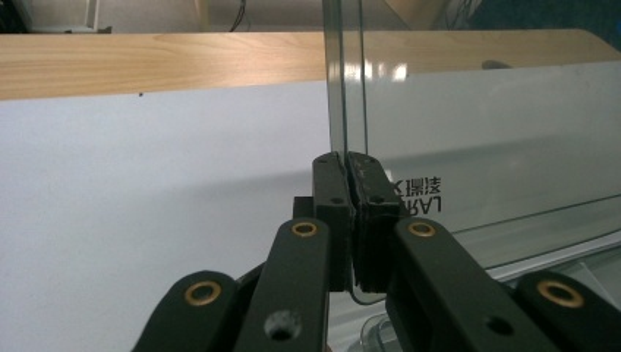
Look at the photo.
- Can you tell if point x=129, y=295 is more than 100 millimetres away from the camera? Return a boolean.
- true
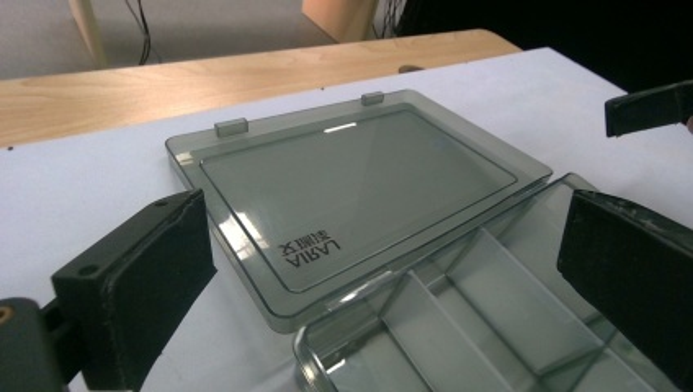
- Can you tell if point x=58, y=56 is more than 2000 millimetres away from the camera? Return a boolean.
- false
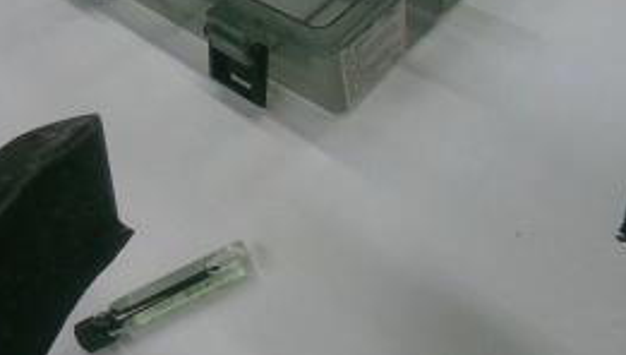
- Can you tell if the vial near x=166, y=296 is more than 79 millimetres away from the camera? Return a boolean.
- true
